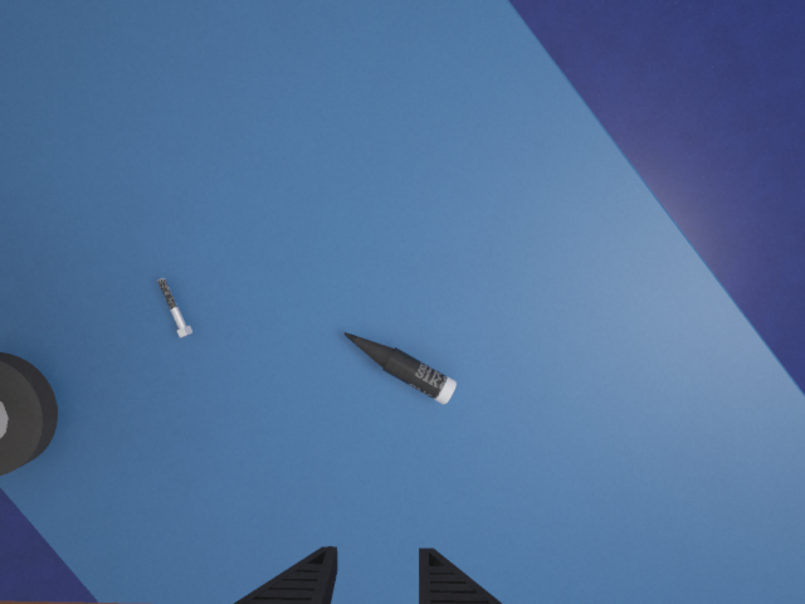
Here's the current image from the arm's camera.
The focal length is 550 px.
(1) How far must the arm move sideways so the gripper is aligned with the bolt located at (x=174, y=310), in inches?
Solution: 6.5in left.
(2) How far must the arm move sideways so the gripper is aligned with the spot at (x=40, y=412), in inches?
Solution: 10.2in left.
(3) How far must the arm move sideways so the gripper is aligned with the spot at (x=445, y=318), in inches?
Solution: 1.3in right.
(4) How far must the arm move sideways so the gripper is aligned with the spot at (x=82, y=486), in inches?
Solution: 9.6in left.
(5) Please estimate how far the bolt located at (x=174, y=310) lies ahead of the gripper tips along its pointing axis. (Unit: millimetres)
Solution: 245mm.
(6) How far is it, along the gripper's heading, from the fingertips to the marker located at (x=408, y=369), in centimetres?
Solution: 23.1cm.
